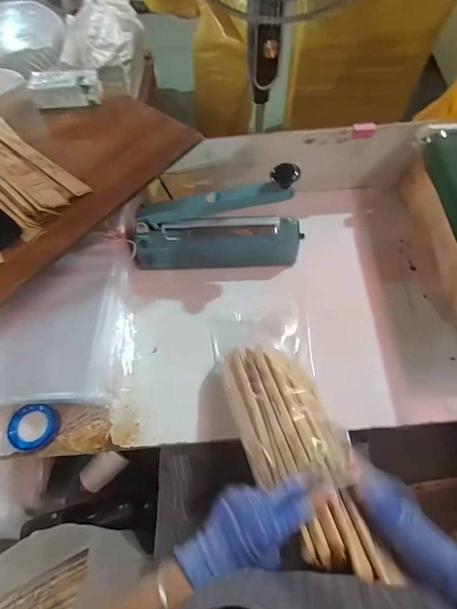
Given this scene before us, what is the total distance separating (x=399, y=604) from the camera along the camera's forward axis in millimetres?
208

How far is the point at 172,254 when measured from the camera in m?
0.620

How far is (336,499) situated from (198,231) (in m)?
0.463

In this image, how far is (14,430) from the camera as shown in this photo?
48.6cm

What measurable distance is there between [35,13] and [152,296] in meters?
1.749

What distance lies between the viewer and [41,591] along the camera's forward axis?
0.552 m

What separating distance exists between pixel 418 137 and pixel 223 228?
407 millimetres

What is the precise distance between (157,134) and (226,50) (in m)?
1.036

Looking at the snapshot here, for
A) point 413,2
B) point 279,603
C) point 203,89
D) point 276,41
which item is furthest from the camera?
point 203,89

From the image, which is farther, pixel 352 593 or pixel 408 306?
pixel 408 306

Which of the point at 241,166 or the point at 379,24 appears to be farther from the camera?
the point at 379,24

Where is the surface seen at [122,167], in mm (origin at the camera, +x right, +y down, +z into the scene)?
(-184, -239, 555)

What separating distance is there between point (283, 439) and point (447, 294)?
1.424ft

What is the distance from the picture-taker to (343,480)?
340 mm

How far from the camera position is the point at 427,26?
106.0 cm

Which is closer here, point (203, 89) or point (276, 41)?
point (276, 41)

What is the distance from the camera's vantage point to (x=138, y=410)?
1.705ft

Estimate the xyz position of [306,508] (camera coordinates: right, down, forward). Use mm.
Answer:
(77, 201, 314)

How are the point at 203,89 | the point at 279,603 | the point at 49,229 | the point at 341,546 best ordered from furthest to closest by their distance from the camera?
the point at 203,89
the point at 49,229
the point at 341,546
the point at 279,603

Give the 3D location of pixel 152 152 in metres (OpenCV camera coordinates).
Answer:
(-0.135, -0.270, 0.567)

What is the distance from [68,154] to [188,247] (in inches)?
10.58

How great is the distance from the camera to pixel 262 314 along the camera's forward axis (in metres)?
0.576

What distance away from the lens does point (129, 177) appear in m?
0.543
